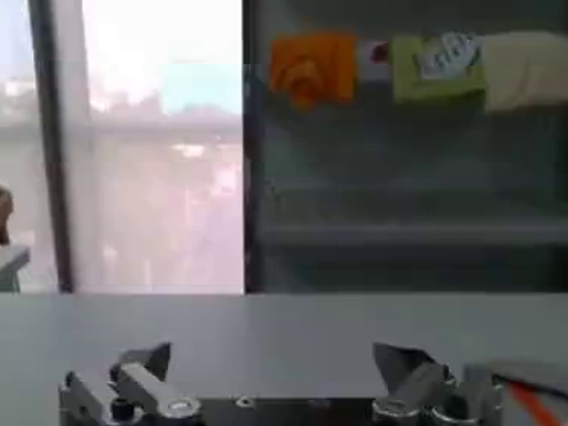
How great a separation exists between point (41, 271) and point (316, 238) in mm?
1209

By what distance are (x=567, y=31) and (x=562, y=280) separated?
71.3 centimetres

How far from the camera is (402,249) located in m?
1.56

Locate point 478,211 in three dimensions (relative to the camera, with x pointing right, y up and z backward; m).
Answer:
(0.498, 0.003, -1.342)

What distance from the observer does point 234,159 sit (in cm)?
171.1

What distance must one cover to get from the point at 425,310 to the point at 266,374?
0.23 meters

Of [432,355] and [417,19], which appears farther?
[417,19]

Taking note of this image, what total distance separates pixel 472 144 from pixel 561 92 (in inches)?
15.91

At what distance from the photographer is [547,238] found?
118.9cm

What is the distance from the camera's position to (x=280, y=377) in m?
0.45

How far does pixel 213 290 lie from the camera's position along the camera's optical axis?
71.57 inches

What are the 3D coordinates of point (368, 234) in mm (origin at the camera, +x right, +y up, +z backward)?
(190, -50, -1166)

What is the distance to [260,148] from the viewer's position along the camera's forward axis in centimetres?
150.5

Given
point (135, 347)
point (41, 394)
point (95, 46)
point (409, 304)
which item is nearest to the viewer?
point (41, 394)

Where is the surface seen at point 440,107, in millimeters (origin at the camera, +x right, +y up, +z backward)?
(446, 302, -1499)

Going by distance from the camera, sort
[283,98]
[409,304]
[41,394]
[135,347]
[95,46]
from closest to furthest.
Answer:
[41,394], [135,347], [409,304], [283,98], [95,46]

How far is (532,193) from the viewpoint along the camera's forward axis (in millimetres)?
1543

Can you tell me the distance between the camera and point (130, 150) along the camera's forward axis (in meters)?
1.72

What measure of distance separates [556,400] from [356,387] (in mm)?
156

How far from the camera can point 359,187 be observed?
1.55 meters

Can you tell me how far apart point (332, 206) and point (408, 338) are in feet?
2.79

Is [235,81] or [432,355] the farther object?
[235,81]

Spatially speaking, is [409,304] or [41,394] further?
[409,304]
